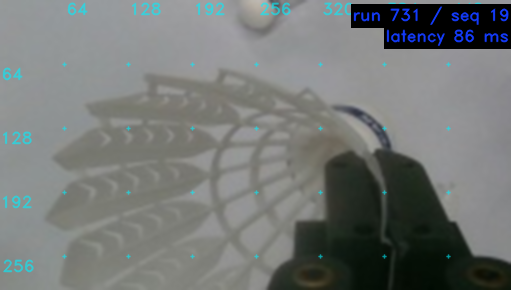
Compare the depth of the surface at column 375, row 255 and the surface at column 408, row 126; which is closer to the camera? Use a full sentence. For the surface at column 375, row 255 versus the surface at column 408, row 126, closer to the camera is the surface at column 375, row 255.
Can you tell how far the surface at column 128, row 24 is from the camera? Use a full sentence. The camera depth at the surface at column 128, row 24 is 0.348 meters.
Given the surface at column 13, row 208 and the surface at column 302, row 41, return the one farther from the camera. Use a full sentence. Given the surface at column 13, row 208 and the surface at column 302, row 41, the farther one from the lens is the surface at column 302, row 41.
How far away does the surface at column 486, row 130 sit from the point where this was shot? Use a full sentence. The surface at column 486, row 130 is at a depth of 0.389 meters.
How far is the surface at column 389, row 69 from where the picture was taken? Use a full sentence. The distance between the lens and the surface at column 389, row 69 is 0.389 meters.
